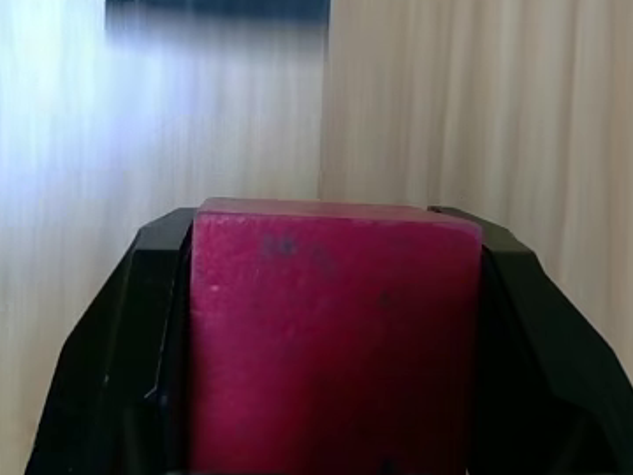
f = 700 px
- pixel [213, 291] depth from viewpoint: 10.1 centimetres.
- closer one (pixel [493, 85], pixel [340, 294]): Pixel [340, 294].
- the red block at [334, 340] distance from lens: 10.3 centimetres.
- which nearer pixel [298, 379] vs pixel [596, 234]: Pixel [298, 379].
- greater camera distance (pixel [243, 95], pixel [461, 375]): Pixel [243, 95].
